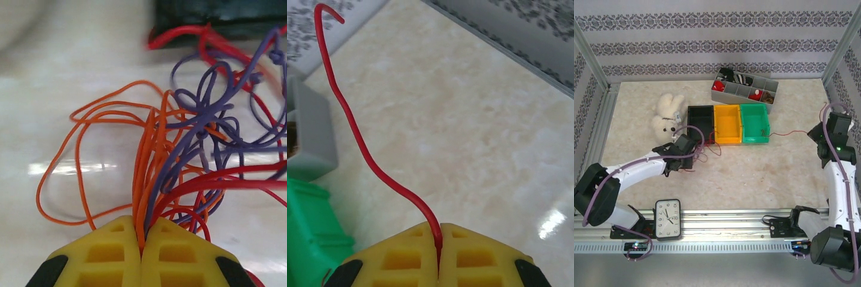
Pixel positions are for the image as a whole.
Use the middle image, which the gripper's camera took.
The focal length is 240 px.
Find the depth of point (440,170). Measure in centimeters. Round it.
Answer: 33 cm
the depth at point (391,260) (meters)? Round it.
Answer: 0.07 m
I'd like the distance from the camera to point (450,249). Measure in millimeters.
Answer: 69 mm
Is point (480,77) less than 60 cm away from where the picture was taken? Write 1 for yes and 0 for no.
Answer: 1
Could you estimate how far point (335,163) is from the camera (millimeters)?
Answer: 387 mm
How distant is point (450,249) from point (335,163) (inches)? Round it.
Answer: 14 in
